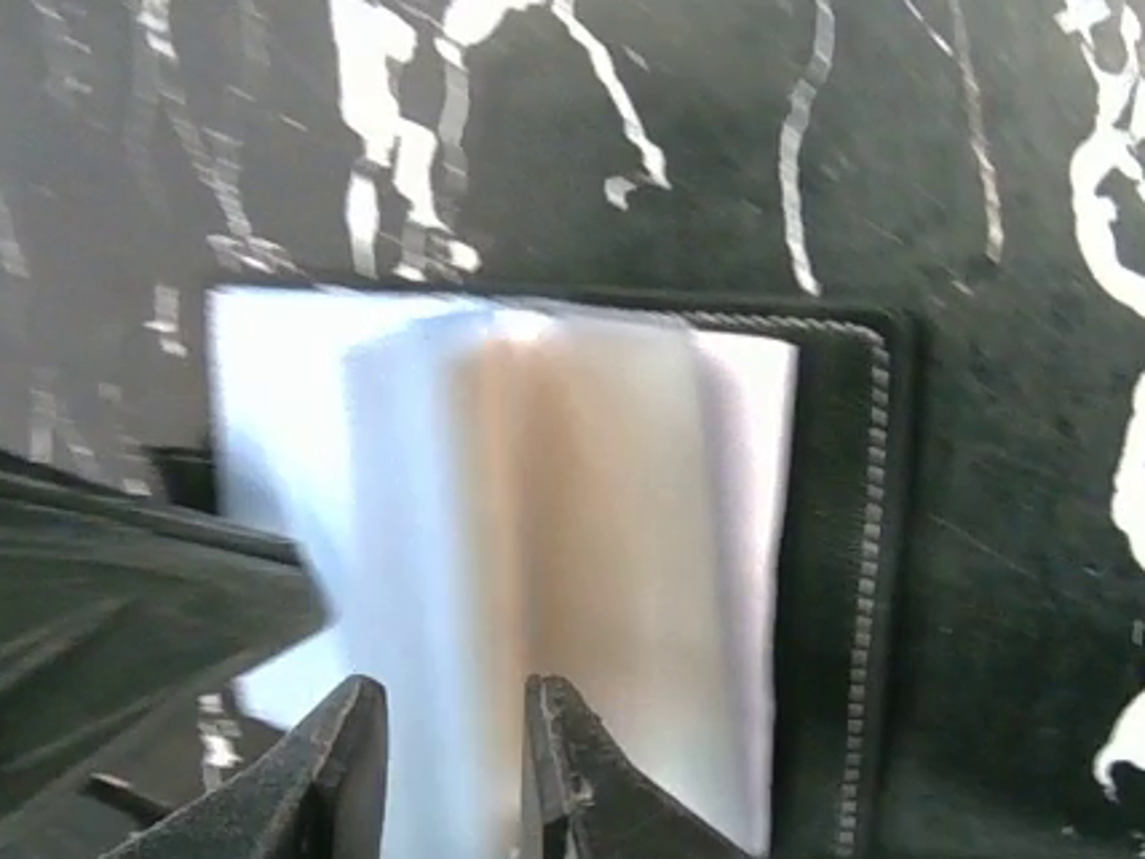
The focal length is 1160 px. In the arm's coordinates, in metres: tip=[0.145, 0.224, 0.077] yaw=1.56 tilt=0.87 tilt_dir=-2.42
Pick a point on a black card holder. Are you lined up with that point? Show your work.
Black card holder: at (857, 341)
Spot straight below the gripper: (682, 595)
Offset right in the picture ≈ 0.024 m
Offset up in the picture ≈ 0.042 m
Picture right, in the arm's axes = (cos(yaw), sin(yaw)) = (cos(1.56), sin(1.56)) = (0.011, 1.000)
Picture up, in the arm's axes = (-sin(yaw), cos(yaw)) = (-1.000, 0.011)
Move = offset right × picture right + offset up × picture up = 0.024 × (0.011, 1.000) + 0.042 × (-1.000, 0.011) = (-0.042, 0.024) m
Goal = tip + move = (0.145, 0.224) + (-0.042, 0.024) = (0.103, 0.248) m
Distance to move = √((-0.042)² + 0.024²) = 0.048 m
Lined up (within 0.02 m)? 0.048 ≥ 0.02, so no
